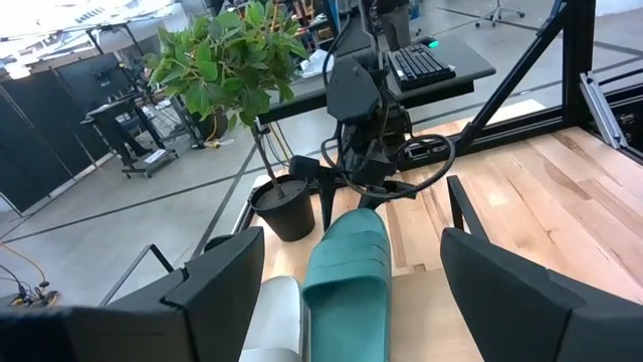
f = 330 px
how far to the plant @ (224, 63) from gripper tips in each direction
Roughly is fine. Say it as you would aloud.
One hundred fifty-four millimetres left, fifty-nine millimetres up, three hundred ninety-seven millimetres forward
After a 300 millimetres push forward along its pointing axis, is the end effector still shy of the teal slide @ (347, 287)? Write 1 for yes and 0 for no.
0
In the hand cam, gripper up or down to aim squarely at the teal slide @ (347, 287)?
Down
